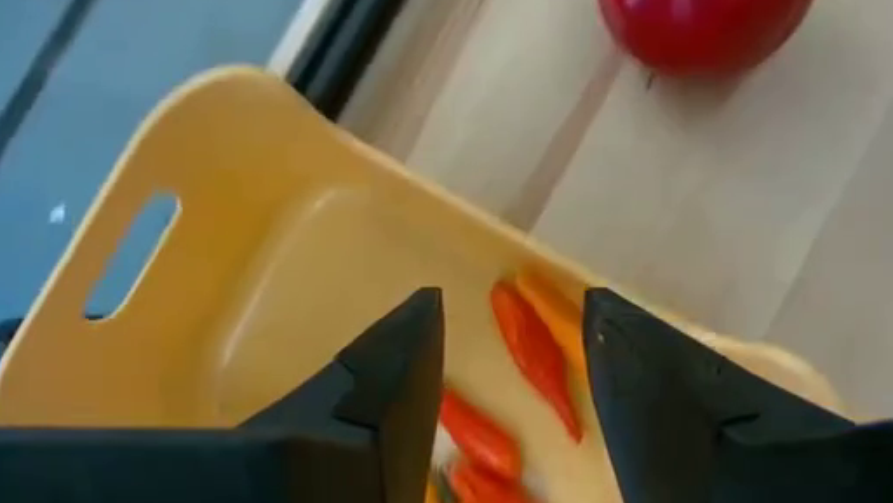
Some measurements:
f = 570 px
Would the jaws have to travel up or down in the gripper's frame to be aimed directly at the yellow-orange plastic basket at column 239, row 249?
Go down.
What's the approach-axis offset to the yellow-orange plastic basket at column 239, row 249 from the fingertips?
Still 10.1 centimetres.
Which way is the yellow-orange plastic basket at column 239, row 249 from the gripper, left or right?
Going by the photo, left.
